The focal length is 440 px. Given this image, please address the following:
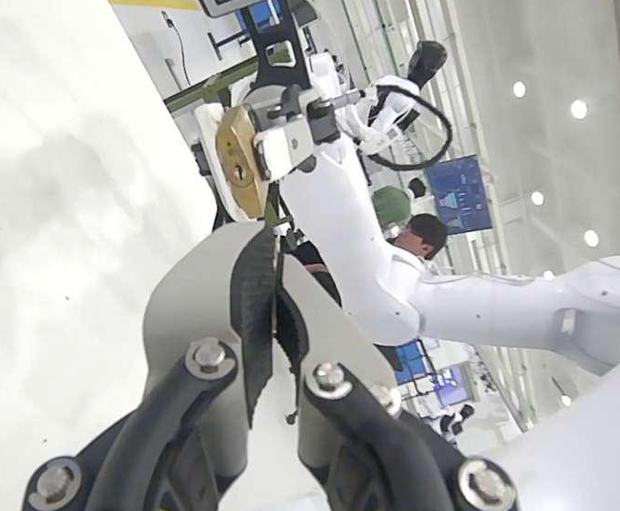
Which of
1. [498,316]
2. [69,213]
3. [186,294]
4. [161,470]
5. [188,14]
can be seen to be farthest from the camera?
[188,14]

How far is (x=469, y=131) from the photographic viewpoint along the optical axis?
5.683m

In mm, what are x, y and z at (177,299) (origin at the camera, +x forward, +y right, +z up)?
(101, -31, -10)

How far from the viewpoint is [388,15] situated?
538.5 centimetres

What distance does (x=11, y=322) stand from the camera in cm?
24.8

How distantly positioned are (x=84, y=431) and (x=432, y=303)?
427 mm

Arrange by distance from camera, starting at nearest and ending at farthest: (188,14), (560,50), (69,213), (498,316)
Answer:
(69,213)
(498,316)
(188,14)
(560,50)

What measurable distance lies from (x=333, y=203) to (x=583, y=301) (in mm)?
311

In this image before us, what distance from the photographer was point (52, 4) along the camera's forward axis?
42.2 centimetres

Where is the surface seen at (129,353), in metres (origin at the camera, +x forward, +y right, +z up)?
(0.351, -0.148, -0.080)

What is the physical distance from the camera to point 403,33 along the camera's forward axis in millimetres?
5423

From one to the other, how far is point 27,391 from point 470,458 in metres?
0.255

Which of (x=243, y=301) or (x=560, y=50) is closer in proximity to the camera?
(x=243, y=301)

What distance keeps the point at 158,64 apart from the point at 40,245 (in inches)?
114.76

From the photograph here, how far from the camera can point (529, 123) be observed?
5.255 m

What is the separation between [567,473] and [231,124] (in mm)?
340

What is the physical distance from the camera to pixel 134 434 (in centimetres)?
7.3

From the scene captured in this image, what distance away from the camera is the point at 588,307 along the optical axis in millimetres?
502

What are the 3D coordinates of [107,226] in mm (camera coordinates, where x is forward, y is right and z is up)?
(386, -182, 26)

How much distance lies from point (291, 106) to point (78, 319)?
0.213m

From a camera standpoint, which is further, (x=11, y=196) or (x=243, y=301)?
(x=11, y=196)

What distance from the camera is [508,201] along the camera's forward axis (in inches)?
226.71

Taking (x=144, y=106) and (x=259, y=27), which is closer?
(x=259, y=27)
